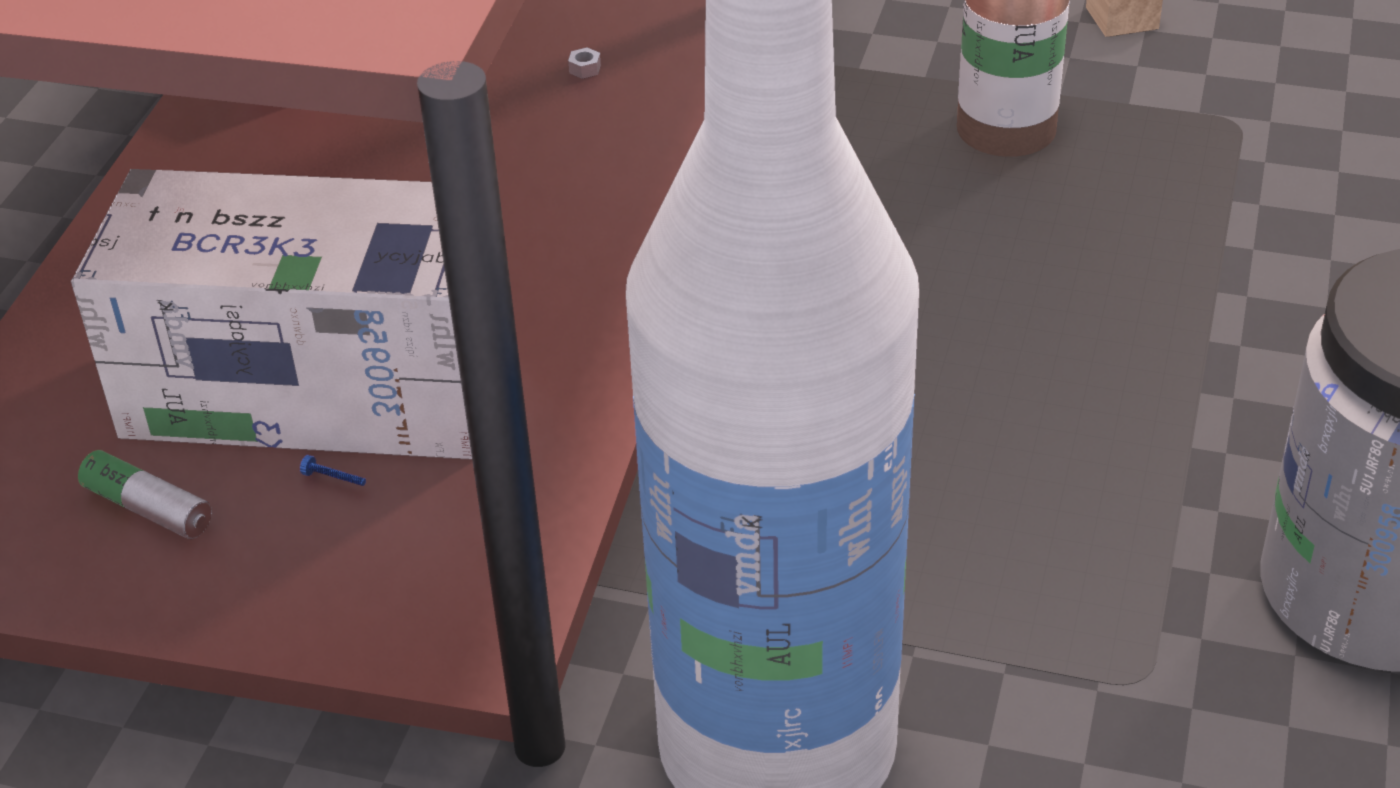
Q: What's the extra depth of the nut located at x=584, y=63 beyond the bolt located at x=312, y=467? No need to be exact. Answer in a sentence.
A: The nut located at x=584, y=63 is farther by 7 in.
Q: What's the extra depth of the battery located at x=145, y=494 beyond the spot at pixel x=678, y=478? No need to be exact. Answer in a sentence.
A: The battery located at x=145, y=494 is farther by 7 in.
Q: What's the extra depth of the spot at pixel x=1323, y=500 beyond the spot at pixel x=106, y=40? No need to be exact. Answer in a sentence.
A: The spot at pixel x=1323, y=500 is farther by 5 in.
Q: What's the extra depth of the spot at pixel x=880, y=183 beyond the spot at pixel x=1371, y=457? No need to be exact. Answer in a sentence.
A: The spot at pixel x=880, y=183 is farther by 10 in.
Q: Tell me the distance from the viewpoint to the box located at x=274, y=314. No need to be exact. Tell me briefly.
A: 28 in, roughly.
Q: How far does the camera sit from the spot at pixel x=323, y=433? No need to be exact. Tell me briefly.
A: Somewhere near 30 in.
